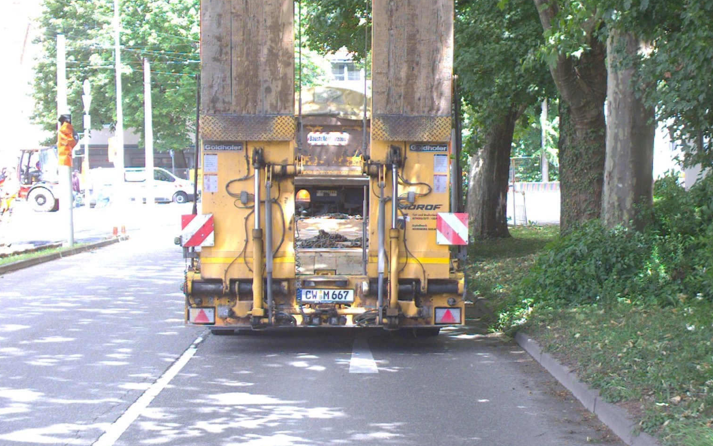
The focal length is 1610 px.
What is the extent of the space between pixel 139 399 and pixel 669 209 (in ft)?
24.9

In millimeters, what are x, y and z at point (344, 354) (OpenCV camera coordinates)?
(-115, 1187, 14708)

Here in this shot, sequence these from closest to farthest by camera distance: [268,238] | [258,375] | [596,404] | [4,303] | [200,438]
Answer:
[200,438]
[596,404]
[258,375]
[268,238]
[4,303]

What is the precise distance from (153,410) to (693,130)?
13.2ft

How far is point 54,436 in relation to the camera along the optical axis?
9721 millimetres

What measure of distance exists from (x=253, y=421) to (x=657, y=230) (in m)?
7.69

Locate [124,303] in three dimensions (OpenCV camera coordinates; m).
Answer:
(-2.90, 1.01, 20.18)

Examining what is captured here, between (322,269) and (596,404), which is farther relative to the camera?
(322,269)

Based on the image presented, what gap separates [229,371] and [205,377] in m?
0.53

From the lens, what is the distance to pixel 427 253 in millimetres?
14047

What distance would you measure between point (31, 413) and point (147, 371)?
2.54 metres

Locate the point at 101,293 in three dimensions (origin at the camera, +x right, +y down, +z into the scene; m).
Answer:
(-3.45, 0.96, 21.87)

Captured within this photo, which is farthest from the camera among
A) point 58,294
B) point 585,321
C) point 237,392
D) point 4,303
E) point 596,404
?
point 58,294

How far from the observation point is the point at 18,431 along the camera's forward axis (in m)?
9.83

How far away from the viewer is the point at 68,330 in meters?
16.6

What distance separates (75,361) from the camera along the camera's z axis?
1394 centimetres

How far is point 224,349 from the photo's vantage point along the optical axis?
14.9 metres

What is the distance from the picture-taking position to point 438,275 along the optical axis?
46.1 feet

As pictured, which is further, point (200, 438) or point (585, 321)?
point (585, 321)

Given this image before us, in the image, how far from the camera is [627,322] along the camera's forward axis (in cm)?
1482

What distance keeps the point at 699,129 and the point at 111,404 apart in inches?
175

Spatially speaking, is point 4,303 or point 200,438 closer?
point 200,438

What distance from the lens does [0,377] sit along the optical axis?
12.6 metres
